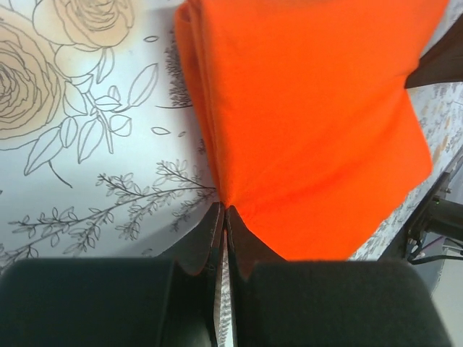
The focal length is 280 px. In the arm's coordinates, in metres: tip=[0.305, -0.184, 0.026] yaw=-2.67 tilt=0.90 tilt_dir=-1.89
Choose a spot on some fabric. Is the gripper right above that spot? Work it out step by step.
Fabric: pixel (283, 74)
Spot straight below the gripper: (215, 206)
Error right in the image ~ 0.045 m
Error up in the image ~ 0.070 m
Image right, in the arm's axes = (cos(yaw), sin(yaw)) = (cos(-2.67), sin(-2.67)) = (-0.891, -0.454)
Image up, in the arm's axes = (-sin(yaw), cos(yaw)) = (0.454, -0.891)
Move = error right * image right + error up * image up = 0.045 * (-0.891, -0.454) + 0.070 * (0.454, -0.891) = (-0.008, -0.083) m
New position = tip + move = (0.305, -0.184) + (-0.008, -0.083) = (0.297, -0.267) m
Distance to move = sqrt((-0.008)**2 + (-0.083)**2) = 0.083 m
Lined up (within 0.02 m)? 0.083 >= 0.02, so no
